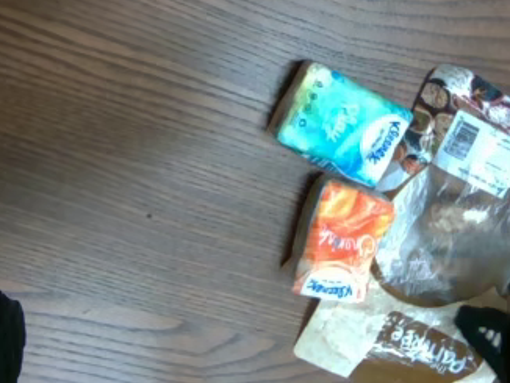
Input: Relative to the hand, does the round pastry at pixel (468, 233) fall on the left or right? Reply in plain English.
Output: Right.
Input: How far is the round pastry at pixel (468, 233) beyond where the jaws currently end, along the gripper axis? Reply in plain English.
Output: Around 21.3 centimetres forward.
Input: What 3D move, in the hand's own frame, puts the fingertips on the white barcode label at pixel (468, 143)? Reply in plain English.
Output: You'd move 13.8 centimetres right, 7.6 centimetres down and 22.9 centimetres forward.
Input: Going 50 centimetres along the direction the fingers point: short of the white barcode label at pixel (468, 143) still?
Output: nope
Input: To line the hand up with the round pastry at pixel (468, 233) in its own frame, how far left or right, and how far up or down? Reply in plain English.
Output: In the gripper's own frame, pointing the fingers straight at the round pastry at pixel (468, 233) calls for a shift of 14.3 centimetres right and 13.8 centimetres down.
